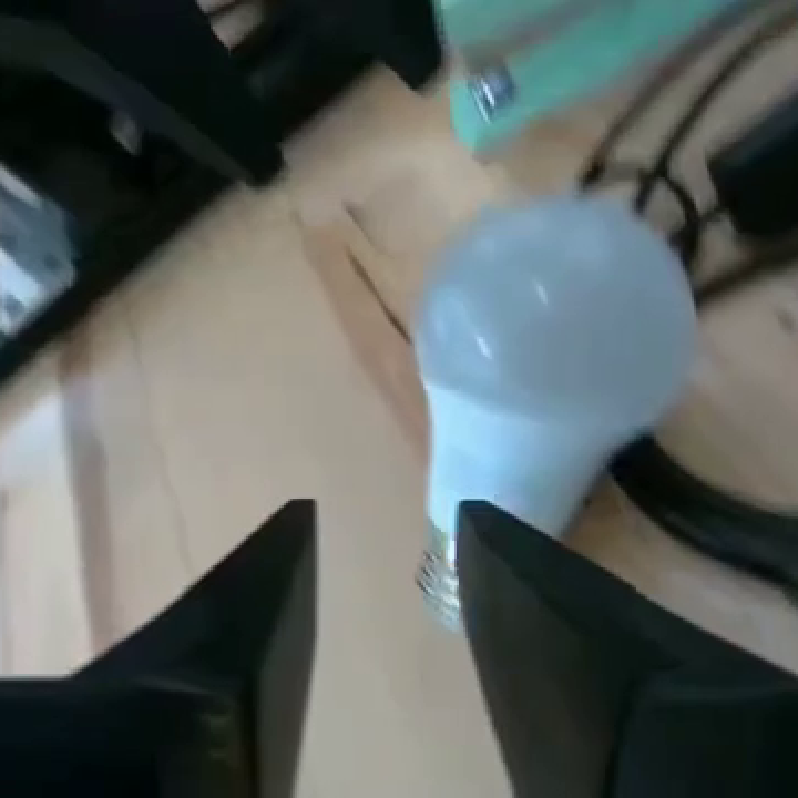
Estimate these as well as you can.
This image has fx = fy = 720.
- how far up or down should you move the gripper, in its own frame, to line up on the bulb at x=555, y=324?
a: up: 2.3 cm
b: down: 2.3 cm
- a
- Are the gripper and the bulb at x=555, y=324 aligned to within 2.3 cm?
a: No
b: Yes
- a
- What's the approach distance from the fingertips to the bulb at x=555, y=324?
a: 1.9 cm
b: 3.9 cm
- b
